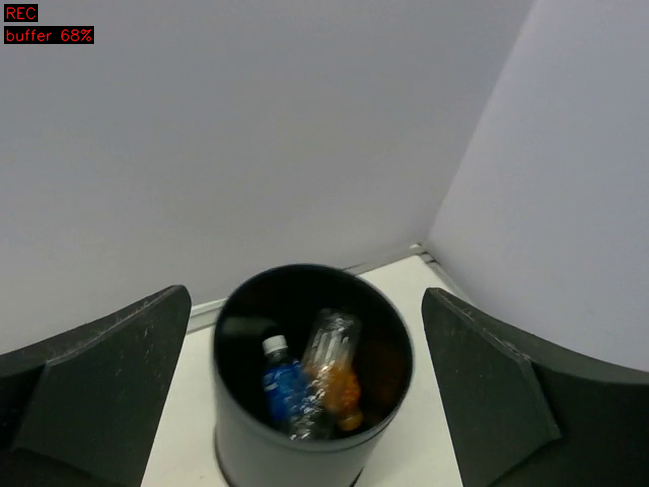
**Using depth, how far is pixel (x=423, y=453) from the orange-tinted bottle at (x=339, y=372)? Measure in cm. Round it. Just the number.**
22

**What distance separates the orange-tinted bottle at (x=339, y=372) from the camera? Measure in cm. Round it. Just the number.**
53

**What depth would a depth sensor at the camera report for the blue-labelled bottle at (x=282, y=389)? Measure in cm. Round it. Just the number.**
53

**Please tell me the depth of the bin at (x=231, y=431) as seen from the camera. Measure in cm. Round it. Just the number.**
42

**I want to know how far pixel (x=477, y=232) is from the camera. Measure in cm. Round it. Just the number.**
84

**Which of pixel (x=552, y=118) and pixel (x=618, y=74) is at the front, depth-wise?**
pixel (x=618, y=74)

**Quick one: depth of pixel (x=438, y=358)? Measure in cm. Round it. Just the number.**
13

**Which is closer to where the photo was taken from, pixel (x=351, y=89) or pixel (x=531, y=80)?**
pixel (x=351, y=89)

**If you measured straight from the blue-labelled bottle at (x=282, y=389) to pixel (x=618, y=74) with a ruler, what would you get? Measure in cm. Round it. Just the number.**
64

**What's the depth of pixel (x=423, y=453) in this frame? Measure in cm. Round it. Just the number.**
61

